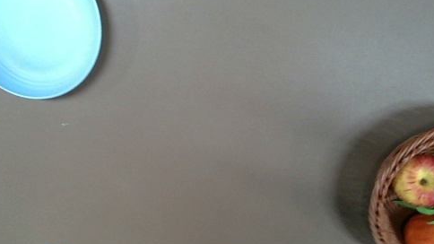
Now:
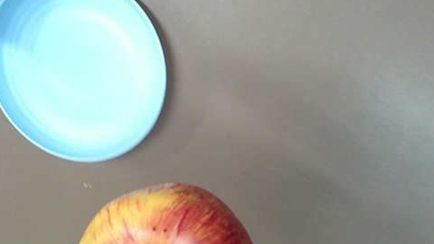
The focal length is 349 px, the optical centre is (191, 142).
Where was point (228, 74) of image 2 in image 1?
[148, 1]
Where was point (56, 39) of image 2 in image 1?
[13, 2]
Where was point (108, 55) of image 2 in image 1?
[55, 5]
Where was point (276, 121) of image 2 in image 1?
[193, 30]
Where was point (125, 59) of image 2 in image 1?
[68, 5]
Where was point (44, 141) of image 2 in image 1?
[17, 86]
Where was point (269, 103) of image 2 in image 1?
[184, 17]
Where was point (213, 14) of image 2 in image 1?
out of view
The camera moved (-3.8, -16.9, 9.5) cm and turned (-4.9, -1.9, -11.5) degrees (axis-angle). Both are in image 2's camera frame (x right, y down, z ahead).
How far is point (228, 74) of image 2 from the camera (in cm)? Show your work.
Match in image 1: (148, 1)
Lens distortion: small
Without the rotation = (148, 1) rotated by (4.9, 1.9, 11.5) degrees = (191, -39)
Disparity in y = -39 − 74 = -113 px
Pixels from centre = -39 − 142 = -181 px
Depth = (focal length × move down − pixels from centre × move ahead) / disparity = (349 × (-16.9) − (-181) × 9.5) / (-113) = (-5898.1 − (-1719.5)) / (-113) = -4178.6 / (-113) = 37.0 cm
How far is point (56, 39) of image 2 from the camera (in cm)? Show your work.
Match in image 1: (13, 2)
Lens distortion: small
Without the rotation = (13, 2) rotated by (4.9, 1.9, 11.5) degrees = (55, -64)
Disparity in y = -64 − 39 = -103 px
Pixels from centre = -64 − 142 = -206 px
Depth = (focal length × move down − pixels from centre × move ahead) / disparity = (349 × (-16.9) − (-206) × 9.5) / (-103) = (-5898.1 − (-1957)) / (-103) = -3941.1 / (-103) = 38.3 cm
